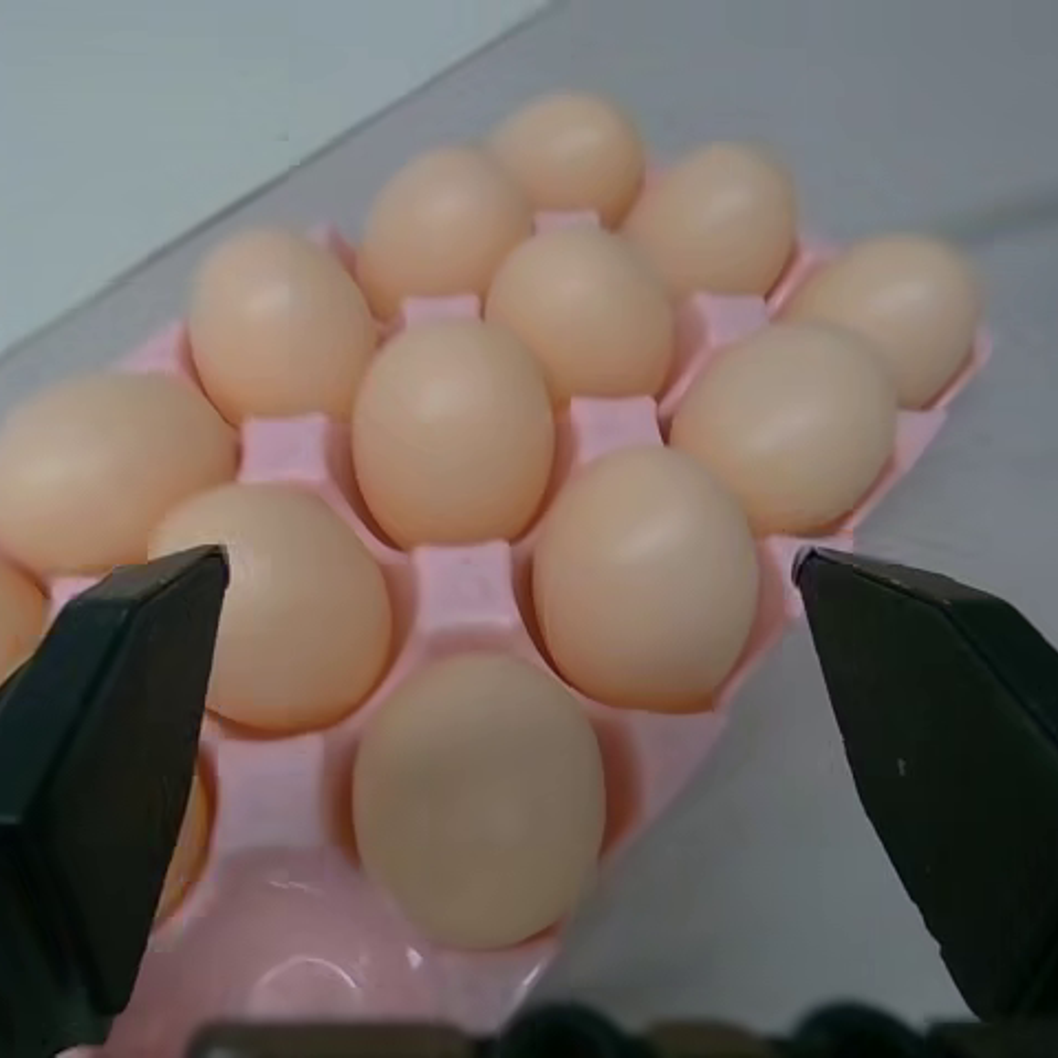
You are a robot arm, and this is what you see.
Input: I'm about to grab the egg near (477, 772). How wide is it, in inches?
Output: About 1.5 in
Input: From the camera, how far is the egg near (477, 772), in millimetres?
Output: About 122 mm
